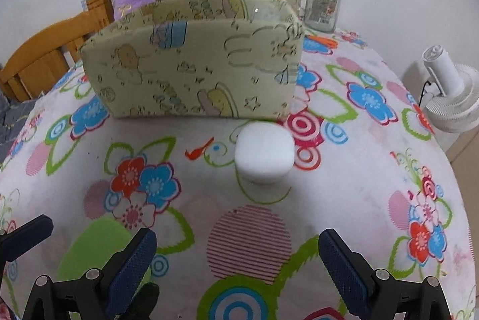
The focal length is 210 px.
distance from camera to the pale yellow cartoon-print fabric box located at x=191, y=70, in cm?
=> 14.6
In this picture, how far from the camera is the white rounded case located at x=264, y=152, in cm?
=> 15.4
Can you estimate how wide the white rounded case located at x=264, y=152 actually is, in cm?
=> 4.6
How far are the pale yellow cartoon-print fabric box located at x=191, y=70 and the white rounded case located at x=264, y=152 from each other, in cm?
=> 8.7
